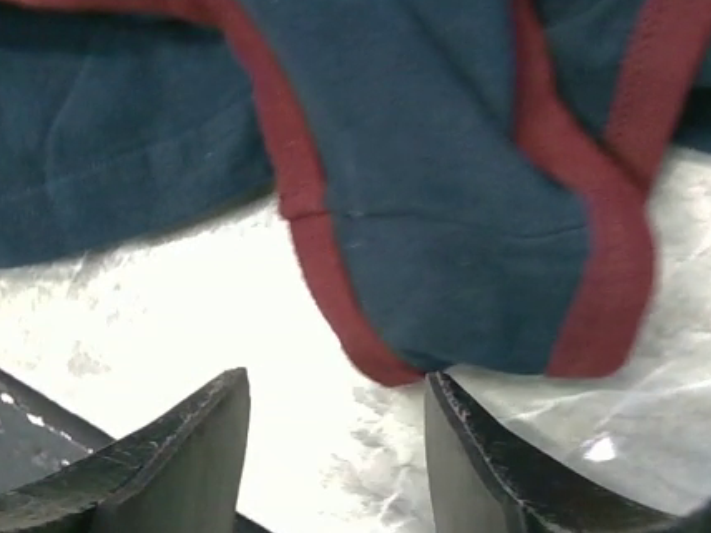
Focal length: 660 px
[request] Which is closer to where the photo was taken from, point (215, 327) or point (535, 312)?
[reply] point (535, 312)
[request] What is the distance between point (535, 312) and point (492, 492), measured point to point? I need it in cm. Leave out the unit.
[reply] 7.1
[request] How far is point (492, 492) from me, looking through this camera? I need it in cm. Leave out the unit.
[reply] 7.8
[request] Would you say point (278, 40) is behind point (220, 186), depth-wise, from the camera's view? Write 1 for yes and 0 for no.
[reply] 0
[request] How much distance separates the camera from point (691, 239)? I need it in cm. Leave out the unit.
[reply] 17.3
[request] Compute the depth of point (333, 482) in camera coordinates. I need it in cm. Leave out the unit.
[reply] 19.6
